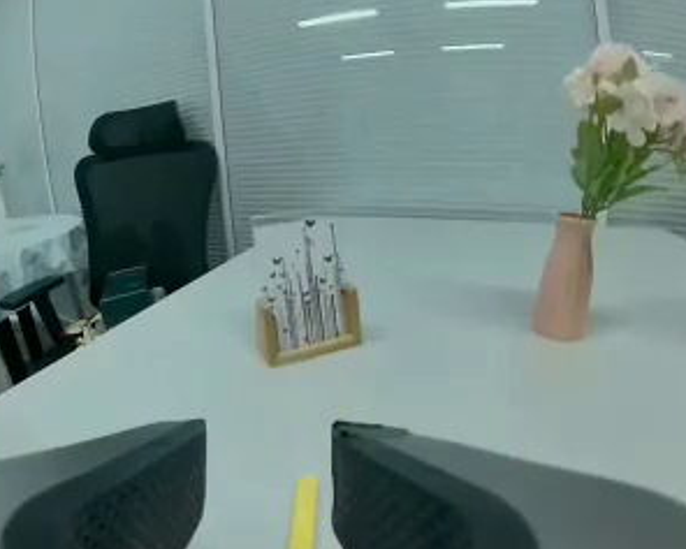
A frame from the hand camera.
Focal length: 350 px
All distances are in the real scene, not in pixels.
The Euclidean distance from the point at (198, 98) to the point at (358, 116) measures 22.1 in.
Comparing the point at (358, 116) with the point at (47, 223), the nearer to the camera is the point at (358, 116).
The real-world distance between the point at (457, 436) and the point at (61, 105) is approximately 75.5 in.
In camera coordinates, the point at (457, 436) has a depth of 10.0 in.
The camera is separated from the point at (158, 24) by 37.9 in.
